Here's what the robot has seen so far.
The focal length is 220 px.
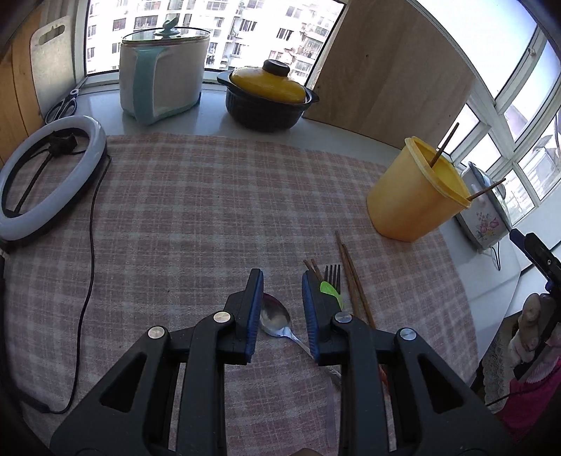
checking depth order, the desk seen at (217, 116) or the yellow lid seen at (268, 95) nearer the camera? The yellow lid.
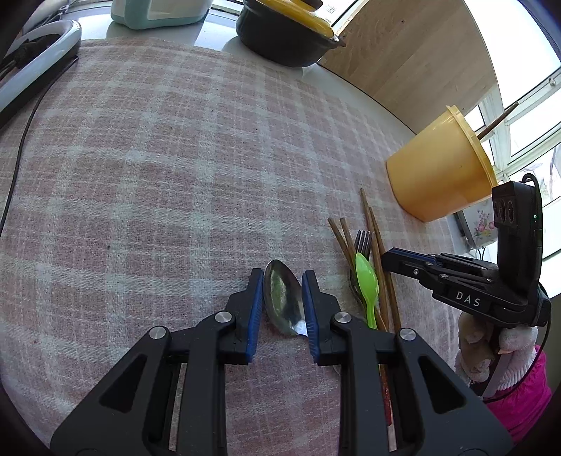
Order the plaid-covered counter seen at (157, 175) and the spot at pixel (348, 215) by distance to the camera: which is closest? The plaid-covered counter seen at (157, 175).
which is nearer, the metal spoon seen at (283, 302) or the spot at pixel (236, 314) The spot at pixel (236, 314).
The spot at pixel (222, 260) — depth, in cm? 12.0 cm.
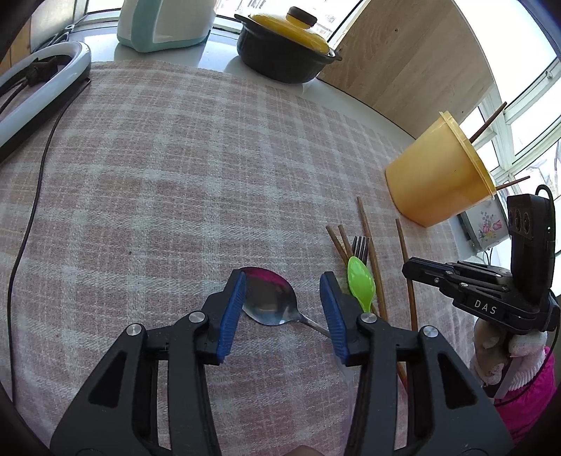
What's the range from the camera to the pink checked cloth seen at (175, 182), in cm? 14.3 cm.
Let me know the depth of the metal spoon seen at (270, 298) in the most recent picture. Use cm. 13.6 cm.
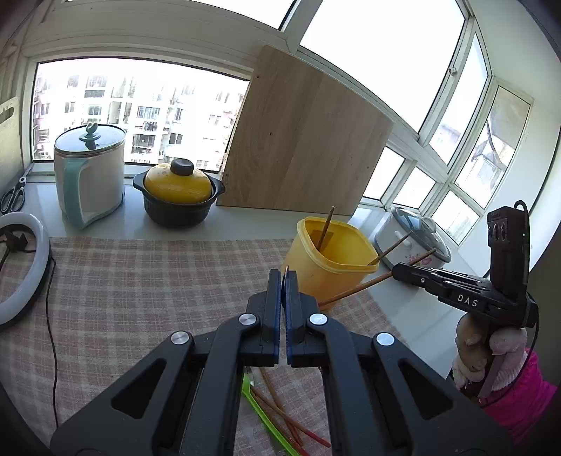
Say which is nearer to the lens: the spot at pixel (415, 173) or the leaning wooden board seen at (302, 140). The leaning wooden board seen at (302, 140).
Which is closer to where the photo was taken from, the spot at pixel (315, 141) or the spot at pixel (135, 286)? The spot at pixel (135, 286).
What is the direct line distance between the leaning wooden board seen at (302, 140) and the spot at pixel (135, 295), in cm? 51.4 cm.
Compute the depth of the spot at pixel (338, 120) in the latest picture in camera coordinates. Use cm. 56.0 cm.
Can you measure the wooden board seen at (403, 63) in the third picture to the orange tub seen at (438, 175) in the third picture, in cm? 35.0 cm.
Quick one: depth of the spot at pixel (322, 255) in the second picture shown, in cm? 16.0 cm.
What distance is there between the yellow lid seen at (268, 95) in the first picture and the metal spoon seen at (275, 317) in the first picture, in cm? 32.2 cm.
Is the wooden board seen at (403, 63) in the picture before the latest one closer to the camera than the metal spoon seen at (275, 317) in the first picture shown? Nope.
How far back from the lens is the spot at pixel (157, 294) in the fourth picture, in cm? 28.0 cm.
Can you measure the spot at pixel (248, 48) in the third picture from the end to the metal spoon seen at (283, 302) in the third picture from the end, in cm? 32.5 cm.
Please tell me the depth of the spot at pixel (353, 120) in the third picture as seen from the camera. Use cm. 34.0 cm.
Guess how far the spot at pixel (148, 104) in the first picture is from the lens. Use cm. 23.9 cm.
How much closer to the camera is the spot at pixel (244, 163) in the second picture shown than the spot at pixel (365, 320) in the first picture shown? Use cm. 8.0 cm.
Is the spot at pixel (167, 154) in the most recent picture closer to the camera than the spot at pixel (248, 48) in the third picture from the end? Nope.
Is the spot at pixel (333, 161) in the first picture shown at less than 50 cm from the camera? Yep.
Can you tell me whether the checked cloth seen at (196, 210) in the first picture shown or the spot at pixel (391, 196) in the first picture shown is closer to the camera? The checked cloth seen at (196, 210) in the first picture shown.
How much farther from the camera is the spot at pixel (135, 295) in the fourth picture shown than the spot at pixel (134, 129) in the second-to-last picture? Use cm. 11.7 cm.
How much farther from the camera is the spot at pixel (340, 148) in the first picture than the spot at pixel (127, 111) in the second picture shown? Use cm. 32.7 cm.
